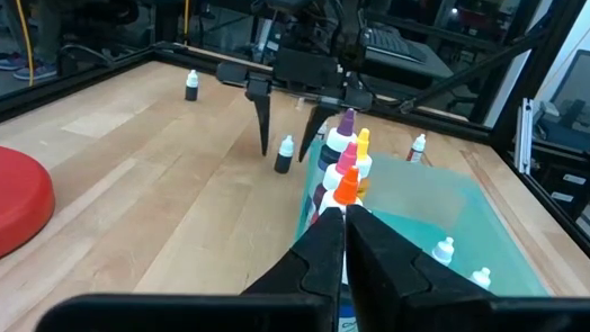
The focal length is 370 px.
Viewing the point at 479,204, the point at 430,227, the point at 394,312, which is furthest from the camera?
the point at 430,227

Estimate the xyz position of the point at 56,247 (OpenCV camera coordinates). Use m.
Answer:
(-0.183, 0.062, 0.288)

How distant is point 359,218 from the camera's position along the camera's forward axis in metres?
0.094

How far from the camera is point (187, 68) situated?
77.0cm

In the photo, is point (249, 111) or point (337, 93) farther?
point (249, 111)

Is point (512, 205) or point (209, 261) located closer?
point (209, 261)

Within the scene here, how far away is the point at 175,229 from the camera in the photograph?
1.095 ft

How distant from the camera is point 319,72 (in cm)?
37.0

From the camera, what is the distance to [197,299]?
0.035 meters

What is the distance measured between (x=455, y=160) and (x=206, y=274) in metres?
0.511

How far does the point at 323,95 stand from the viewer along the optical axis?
403mm

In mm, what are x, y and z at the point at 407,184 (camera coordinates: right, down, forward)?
(127, 20, 408)

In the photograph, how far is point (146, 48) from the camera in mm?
759

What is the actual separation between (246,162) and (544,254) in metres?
0.385

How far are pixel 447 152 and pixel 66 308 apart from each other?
2.315 ft

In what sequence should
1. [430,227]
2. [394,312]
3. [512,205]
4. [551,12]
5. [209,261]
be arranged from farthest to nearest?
[551,12] > [512,205] > [430,227] > [209,261] > [394,312]

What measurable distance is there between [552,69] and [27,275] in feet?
2.806

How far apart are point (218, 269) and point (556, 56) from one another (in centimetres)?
71.3

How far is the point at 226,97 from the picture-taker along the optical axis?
2.212ft

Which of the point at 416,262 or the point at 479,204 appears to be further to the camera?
the point at 479,204

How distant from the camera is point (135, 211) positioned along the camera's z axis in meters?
0.344

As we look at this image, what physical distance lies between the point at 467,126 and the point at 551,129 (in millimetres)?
1466

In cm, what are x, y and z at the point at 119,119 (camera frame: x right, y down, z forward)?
(-23.5, -6.2, 49.9)
